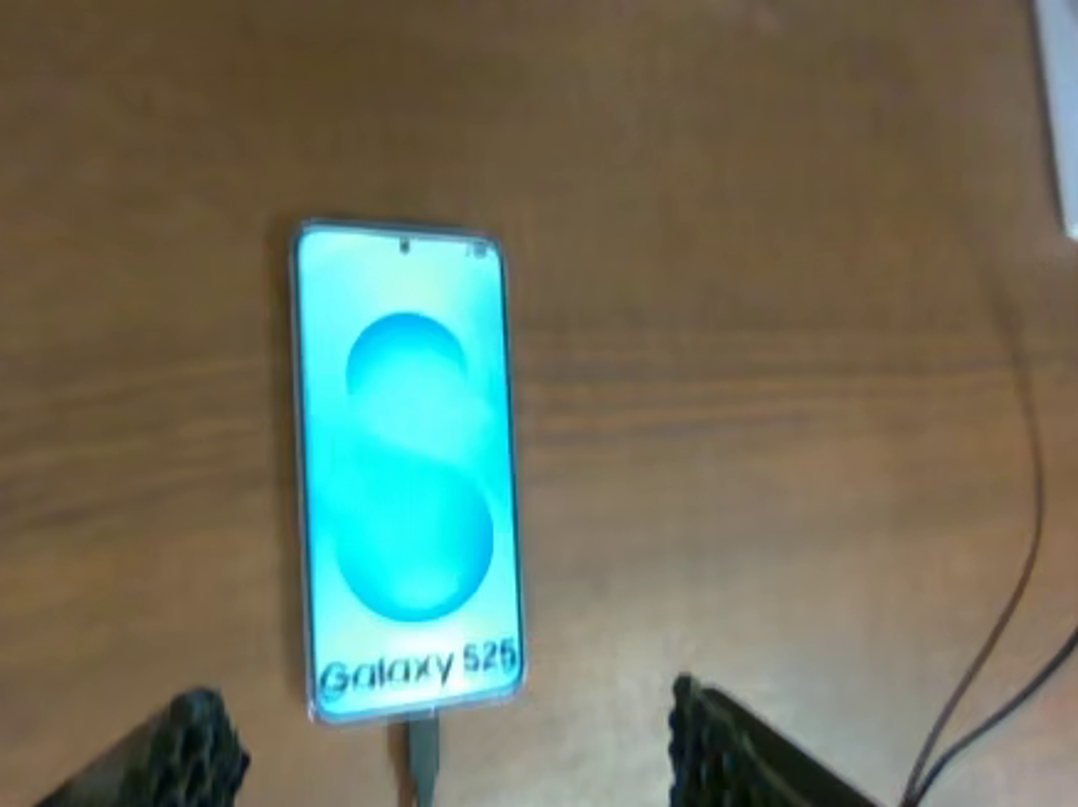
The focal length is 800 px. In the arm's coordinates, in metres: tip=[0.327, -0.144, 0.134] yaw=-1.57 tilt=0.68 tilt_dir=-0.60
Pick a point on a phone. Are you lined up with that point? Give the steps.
Phone: pixel (400, 309)
Where the gripper would land if it went straight down: (241, 604)
Gap right in the picture ~ 0.044 m
Gap up in the picture ~ 0.088 m
Picture right, in the arm's axes = (cos(yaw), sin(yaw)) = (cos(-1.57), sin(-1.57)) = (0.001, -1.000)
Picture up, in the arm's axes = (-sin(yaw), cos(yaw)) = (1.000, 0.001)
Move = gap right * picture right + gap up * picture up = 0.044 * (0.001, -1.000) + 0.088 * (1.000, 0.001) = (0.088, -0.044) m
Target = tip + move = (0.327, -0.144) + (0.088, -0.044) = (0.415, -0.188) m
Length of the move = sqrt(0.088**2 + (-0.044)**2) = 0.098 m
Lined up (within 0.02 m)? 0.098 >= 0.02, so no
